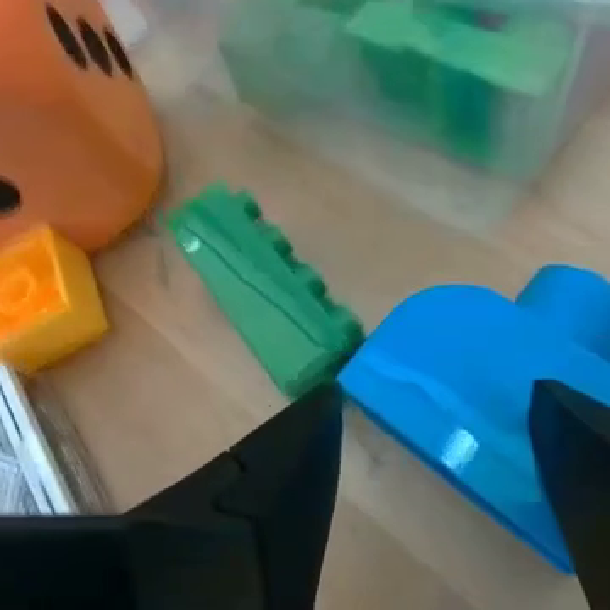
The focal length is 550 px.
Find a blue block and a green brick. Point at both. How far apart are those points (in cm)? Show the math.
Blue block: at (490, 399), depth: about 11.0 cm
Green brick: at (263, 288), depth: about 12.8 cm
Offset in the image plane: about 5.5 cm
Depth offset = 12.8 - 11.0 = 1.8 cm
Straight-line distance = sqrt(offset in the image plane^2 + depth offset^2) = sqrt(5.5^2 + 1.8^2) = 5.8 cm
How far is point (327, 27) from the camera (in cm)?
16.5
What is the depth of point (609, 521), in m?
0.075
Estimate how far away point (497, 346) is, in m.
0.115
